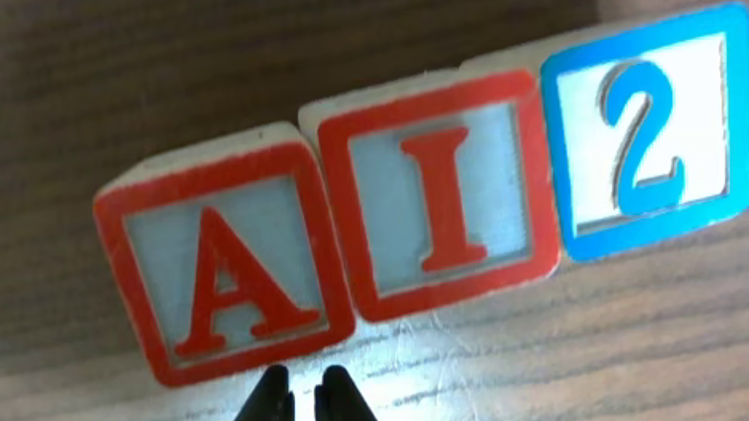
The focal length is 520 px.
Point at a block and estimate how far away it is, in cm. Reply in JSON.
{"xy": [220, 267], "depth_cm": 6.9}
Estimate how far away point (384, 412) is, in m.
0.112
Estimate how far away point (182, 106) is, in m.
0.093
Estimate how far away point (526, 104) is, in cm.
6.7
